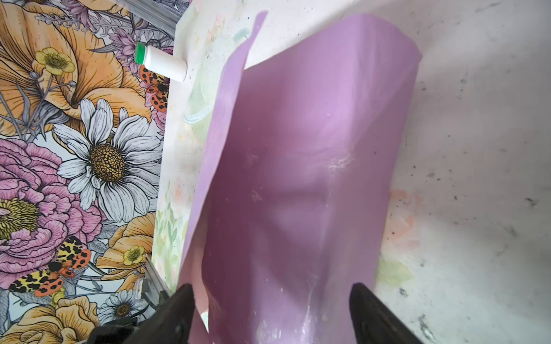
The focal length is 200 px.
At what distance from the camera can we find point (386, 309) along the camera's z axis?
71 mm

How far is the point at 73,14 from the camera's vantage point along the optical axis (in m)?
0.520

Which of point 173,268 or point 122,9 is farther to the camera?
point 122,9

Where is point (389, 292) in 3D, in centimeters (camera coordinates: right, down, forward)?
(8.4, 8.4, 14.3)

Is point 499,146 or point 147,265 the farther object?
point 147,265

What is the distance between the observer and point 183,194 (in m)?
0.456

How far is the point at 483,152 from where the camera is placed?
11.9 cm

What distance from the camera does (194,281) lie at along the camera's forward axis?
17.7 centimetres

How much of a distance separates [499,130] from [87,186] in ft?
2.596

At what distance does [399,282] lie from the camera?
0.457 ft

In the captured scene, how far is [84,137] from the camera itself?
0.539m

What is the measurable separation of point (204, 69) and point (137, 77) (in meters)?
0.336

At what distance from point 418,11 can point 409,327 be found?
0.694 ft

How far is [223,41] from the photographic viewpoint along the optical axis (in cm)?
38.0

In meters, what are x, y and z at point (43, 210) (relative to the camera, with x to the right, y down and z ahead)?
(-0.598, 0.092, 0.488)

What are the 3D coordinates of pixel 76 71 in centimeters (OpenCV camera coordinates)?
(-52.8, -25.0, 52.4)

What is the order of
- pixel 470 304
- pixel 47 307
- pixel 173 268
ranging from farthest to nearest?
pixel 47 307
pixel 173 268
pixel 470 304

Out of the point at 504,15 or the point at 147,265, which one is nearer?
the point at 504,15

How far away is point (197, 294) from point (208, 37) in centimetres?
46.5

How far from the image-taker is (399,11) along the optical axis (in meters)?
0.162

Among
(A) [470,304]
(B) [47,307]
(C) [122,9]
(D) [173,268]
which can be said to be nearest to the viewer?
(A) [470,304]

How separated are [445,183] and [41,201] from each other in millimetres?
796

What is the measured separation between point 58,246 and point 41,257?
0.038 m
